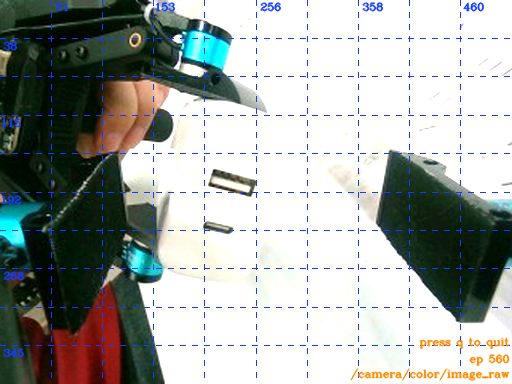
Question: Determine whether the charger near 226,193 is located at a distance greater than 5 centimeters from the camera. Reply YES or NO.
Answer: YES

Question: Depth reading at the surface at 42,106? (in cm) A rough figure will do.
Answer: Approximately 14 centimeters

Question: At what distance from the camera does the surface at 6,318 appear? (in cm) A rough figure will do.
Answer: Approximately 5 centimeters

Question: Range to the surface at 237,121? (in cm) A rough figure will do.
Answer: Approximately 9 centimeters

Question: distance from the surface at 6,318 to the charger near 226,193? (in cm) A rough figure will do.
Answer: Approximately 6 centimeters

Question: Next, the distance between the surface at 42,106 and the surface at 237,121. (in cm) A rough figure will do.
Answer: Approximately 10 centimeters

